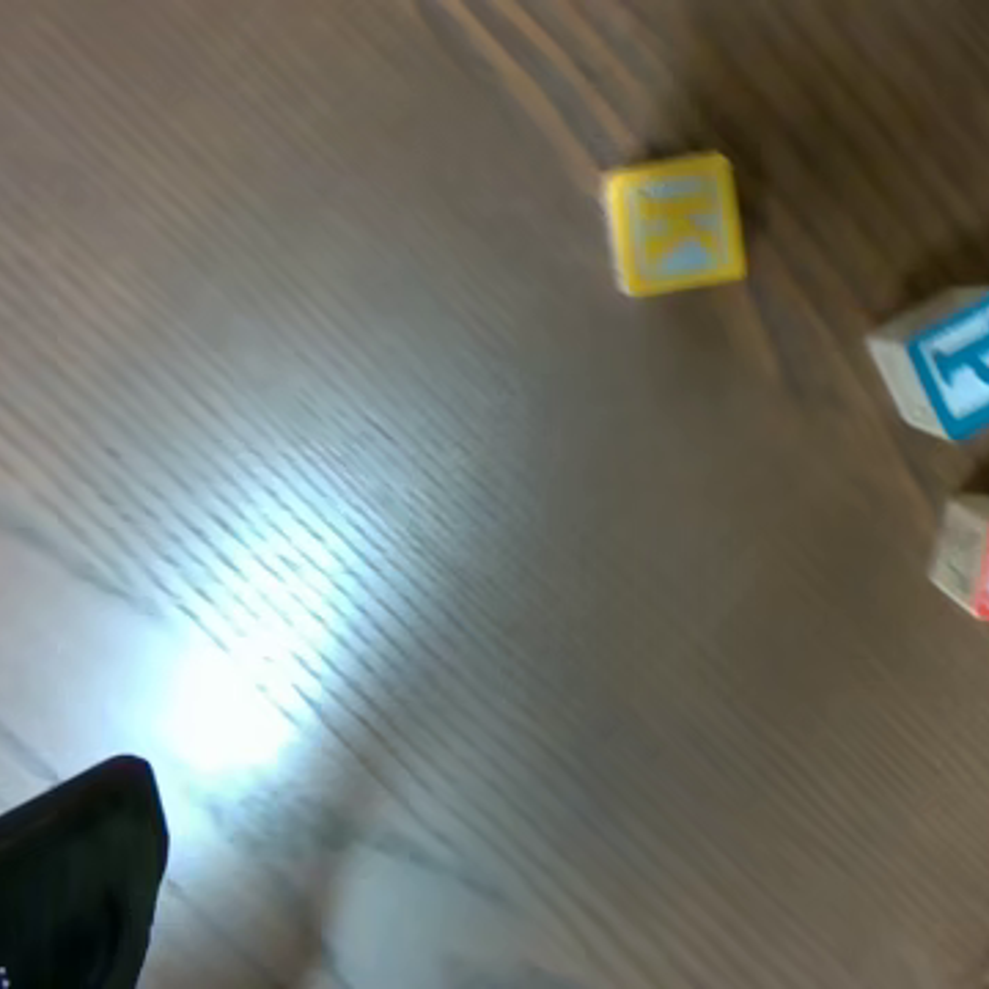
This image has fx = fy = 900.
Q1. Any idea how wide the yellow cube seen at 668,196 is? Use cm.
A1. 3.2 cm, roughly.

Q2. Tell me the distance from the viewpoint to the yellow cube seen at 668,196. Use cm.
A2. Roughly 21.9 cm.

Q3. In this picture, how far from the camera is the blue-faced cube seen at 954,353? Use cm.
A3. Close to 22.9 cm.

